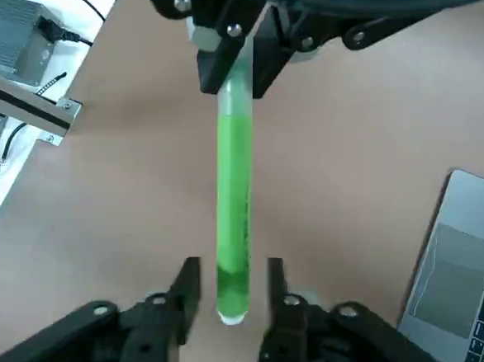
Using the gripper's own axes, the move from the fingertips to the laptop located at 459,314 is 28.8 cm right, 18.2 cm down and 26.4 cm forward.
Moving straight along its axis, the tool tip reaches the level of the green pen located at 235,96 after 0.9 cm.
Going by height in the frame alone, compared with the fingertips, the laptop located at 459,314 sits lower.
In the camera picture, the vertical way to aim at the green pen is up.
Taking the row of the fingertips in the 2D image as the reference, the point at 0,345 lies below it.
